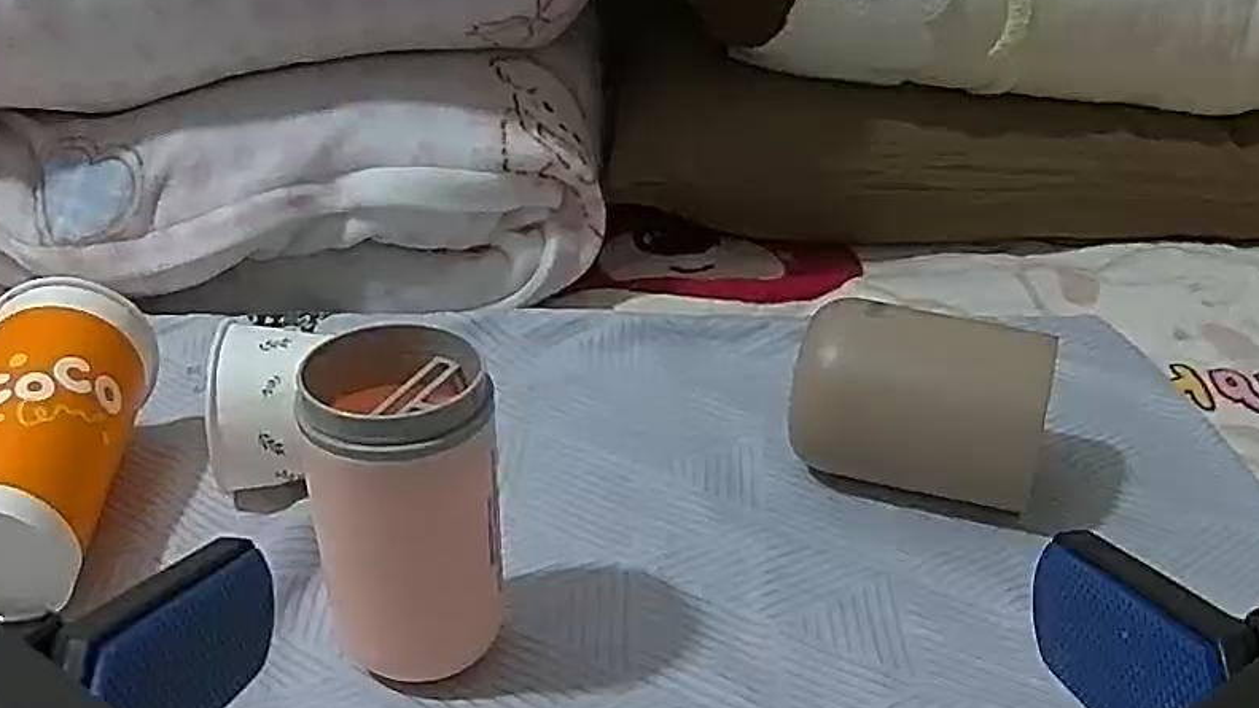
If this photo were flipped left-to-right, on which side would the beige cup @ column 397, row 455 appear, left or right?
Right
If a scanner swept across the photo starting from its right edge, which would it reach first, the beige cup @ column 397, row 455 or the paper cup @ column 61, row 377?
The beige cup
